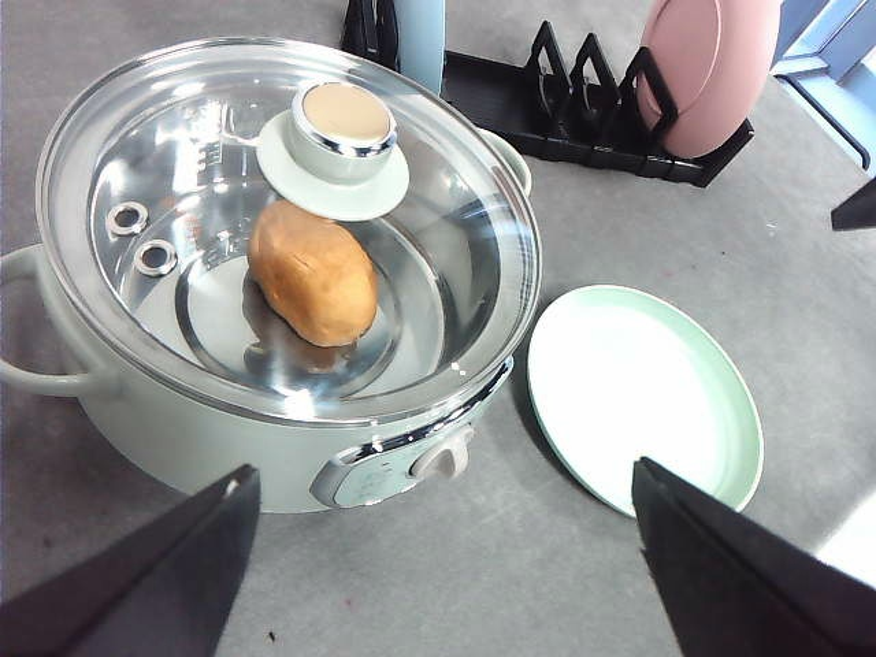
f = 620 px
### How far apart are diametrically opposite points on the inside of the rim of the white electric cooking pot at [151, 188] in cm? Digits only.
23

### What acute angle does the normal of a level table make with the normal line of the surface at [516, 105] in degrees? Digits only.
2

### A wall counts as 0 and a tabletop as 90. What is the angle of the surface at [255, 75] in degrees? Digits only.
31

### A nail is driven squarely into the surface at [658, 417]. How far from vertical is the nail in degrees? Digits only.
1

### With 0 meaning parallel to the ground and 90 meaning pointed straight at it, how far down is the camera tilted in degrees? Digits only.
53

